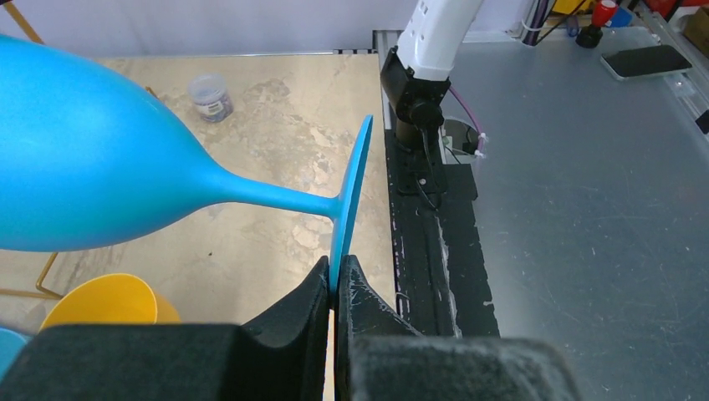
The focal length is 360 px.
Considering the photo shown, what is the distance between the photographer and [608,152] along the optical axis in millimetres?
547

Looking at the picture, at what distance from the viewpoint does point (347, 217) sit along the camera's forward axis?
0.13 meters

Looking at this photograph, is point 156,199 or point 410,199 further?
point 410,199

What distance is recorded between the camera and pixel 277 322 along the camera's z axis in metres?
0.08

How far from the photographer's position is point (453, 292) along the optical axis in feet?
1.42

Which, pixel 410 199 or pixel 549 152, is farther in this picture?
pixel 549 152

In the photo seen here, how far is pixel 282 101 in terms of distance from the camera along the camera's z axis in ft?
2.05

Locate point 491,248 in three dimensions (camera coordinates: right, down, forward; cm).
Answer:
(17.0, 5.8, 46.3)

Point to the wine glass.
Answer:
[84,159]

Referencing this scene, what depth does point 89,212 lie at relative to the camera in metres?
0.12

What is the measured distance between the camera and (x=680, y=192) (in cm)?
50.5

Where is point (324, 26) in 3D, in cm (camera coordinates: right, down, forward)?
(-6.9, -35.2, 70.8)

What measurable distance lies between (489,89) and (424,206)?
276 millimetres

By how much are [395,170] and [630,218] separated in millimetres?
328

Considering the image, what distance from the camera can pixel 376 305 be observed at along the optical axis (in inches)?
3.73

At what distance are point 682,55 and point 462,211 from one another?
0.56m

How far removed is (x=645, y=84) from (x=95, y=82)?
2.615 ft

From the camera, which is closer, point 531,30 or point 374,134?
point 374,134
